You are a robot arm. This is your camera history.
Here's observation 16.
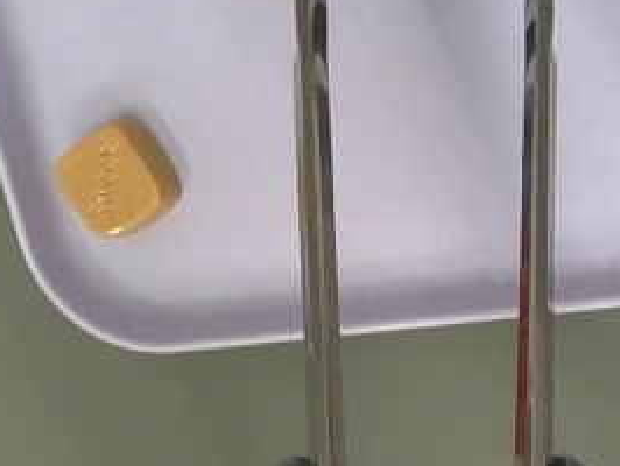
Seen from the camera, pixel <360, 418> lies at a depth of 25.6 centimetres.
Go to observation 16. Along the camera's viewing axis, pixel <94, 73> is 25.3 centimetres out.
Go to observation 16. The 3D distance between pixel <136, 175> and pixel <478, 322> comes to 9.7 centimetres.
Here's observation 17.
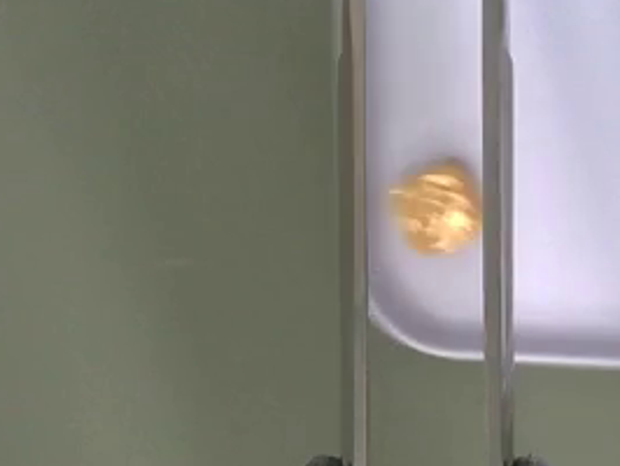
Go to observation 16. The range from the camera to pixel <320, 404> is 25.8 centimetres.
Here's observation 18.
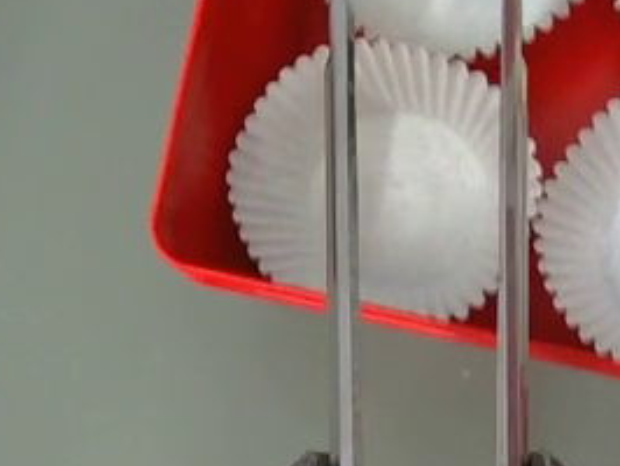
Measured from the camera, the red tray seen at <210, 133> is 23.3 centimetres away.
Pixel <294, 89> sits 24.7 centimetres from the camera.
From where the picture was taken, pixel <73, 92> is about 30.6 centimetres away.
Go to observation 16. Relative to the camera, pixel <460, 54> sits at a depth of 22.7 centimetres.
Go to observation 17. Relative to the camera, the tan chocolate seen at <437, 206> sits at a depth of 28.6 centimetres.
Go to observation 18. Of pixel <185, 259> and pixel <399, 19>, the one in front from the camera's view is pixel <185, 259>.
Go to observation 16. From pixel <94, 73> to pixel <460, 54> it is 9.5 centimetres.
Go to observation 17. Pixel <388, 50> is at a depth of 29.1 centimetres.
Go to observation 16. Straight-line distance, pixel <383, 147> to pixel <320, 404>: 7.5 centimetres.
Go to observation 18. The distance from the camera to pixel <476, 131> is 24.1 centimetres.
